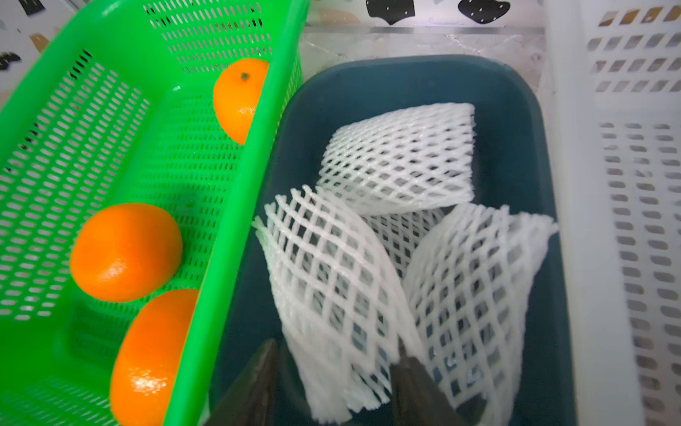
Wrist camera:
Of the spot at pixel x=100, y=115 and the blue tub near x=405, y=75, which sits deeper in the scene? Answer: the spot at pixel x=100, y=115
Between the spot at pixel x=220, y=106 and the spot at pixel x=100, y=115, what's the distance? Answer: 15.8 centimeters
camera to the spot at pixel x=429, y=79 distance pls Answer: 17.8 centimeters
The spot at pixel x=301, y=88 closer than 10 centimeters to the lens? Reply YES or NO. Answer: NO
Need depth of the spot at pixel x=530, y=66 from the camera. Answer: 23.2 centimeters
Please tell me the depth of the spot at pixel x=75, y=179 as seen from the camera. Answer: 23.6 centimeters
